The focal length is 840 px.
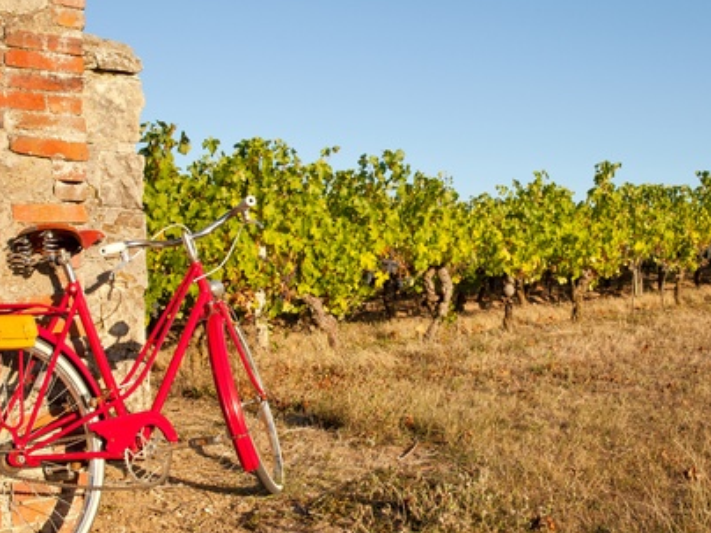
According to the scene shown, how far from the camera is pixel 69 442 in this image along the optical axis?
11.8 feet

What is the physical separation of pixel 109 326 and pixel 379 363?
548 centimetres

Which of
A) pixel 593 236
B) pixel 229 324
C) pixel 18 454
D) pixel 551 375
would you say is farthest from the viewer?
pixel 593 236

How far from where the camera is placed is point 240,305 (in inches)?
388

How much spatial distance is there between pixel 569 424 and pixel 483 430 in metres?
0.95

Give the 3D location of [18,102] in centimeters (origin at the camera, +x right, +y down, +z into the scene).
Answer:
(-145, -71, 378)

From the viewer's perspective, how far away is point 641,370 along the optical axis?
9355mm

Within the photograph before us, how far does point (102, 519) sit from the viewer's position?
13.4 feet

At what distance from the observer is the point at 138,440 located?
12.4ft

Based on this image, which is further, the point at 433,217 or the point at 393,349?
the point at 433,217

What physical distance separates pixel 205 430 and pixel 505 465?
2096 mm

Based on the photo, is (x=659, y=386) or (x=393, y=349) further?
(x=393, y=349)

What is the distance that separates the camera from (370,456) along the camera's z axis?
17.1 ft

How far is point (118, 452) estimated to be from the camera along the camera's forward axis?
11.9ft

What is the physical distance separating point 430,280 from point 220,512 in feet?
34.0

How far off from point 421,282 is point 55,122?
38.3 feet

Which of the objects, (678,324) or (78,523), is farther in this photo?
(678,324)

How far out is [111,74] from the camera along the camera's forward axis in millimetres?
5044

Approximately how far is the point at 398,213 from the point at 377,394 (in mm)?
7940

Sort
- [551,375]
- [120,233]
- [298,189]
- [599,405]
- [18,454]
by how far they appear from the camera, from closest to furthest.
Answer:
[18,454]
[120,233]
[599,405]
[551,375]
[298,189]

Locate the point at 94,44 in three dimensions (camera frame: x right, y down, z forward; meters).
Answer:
(-1.48, -1.27, 4.94)

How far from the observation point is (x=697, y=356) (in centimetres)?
1023

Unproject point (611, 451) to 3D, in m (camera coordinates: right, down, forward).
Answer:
(1.73, 1.25, 5.55)
